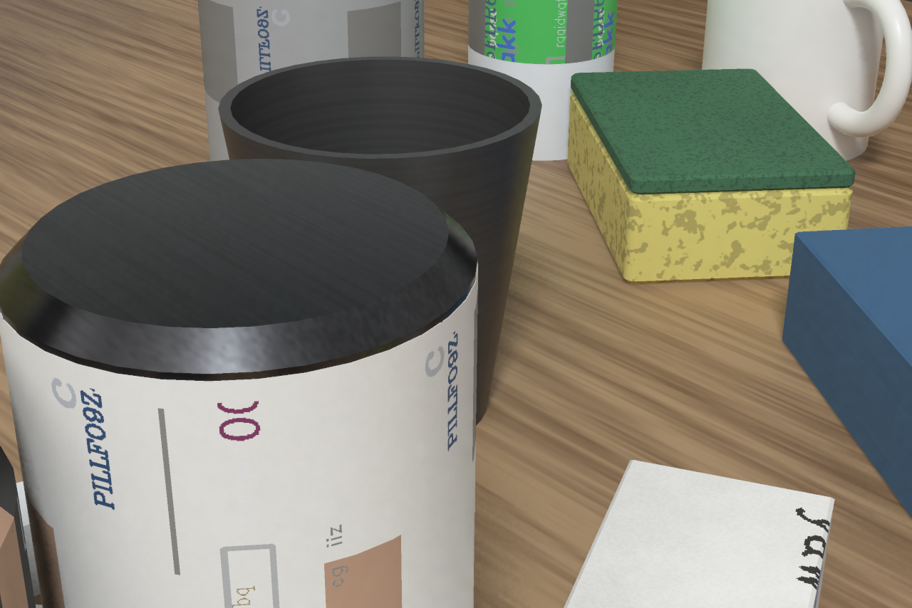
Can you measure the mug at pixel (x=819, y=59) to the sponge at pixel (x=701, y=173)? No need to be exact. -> Roughly 13 cm
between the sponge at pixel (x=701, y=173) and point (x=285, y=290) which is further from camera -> The sponge at pixel (x=701, y=173)
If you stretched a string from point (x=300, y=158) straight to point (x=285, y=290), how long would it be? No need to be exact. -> Roughly 15 cm
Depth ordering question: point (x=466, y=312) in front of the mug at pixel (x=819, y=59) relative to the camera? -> Yes
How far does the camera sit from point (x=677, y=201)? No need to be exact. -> Roughly 45 cm
